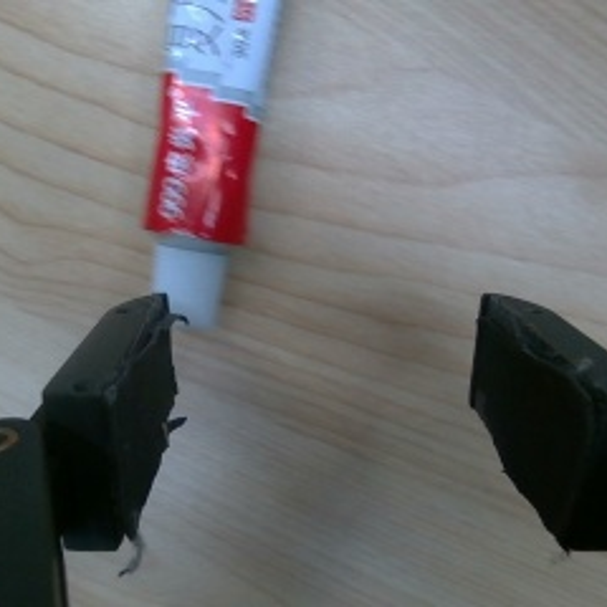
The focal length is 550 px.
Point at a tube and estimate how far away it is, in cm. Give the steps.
Location: (223, 31)
Edge pixels: (157, 154), (250, 165)
Size in pixels = √((250 − 157)² + (165 − 154)²) = 94 px
Real size ≈ 1.7 cm
Distance = focal length × real size / size in pixels = 550 × 1.7 / 94 = 9.9 cm
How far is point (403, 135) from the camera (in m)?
0.119
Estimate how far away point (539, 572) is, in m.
0.137
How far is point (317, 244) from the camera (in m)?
0.123
